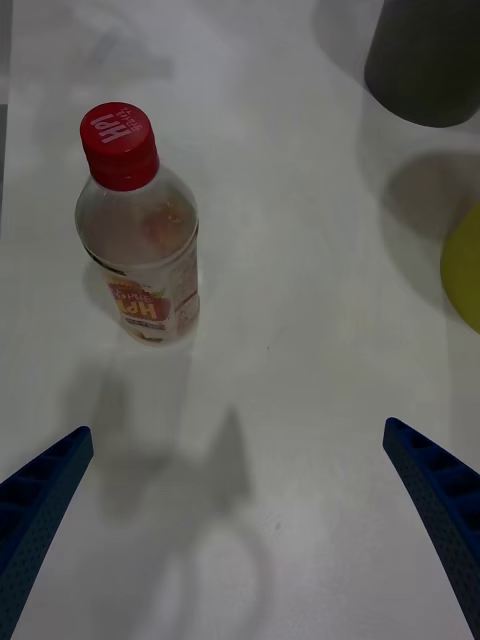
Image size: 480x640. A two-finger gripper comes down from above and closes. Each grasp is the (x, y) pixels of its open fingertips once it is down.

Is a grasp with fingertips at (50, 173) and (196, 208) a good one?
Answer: Yes

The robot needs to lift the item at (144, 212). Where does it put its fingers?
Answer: [[68, 208], [194, 185]]

